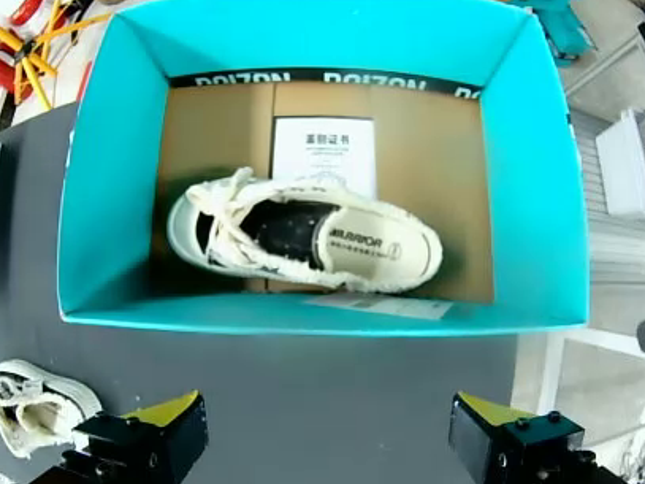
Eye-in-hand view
Q: the point at (436, 203) or the point at (68, 188) nearer to camera
Reply in plain English.
A: In the depth comparison of the point at (436, 203) and the point at (68, 188), the closer one is the point at (68, 188).
Q: How distant is the point at (284, 311) from the point at (244, 203)? Reply in plain English.
A: The actual distance between the point at (244, 203) and the point at (284, 311) is close to 9.6 cm.
Q: Looking at this photo, what's the depth of the point at (184, 386)? Reply in plain English.
A: The z-distance from the camera to the point at (184, 386) is 33.6 cm.
Q: Please tell me the depth of the point at (606, 338) as seen from the camera. Reply in plain English.
A: Measured from the camera, the point at (606, 338) is 74.2 cm away.
Q: Camera-to-point at (517, 465) range? Reply in plain English.
A: Measured from the camera, the point at (517, 465) is 5.8 cm away.
Q: Camera-to-point at (284, 311) range? Reply in plain English.
A: Seen from the camera, the point at (284, 311) lies at a depth of 24.1 cm.
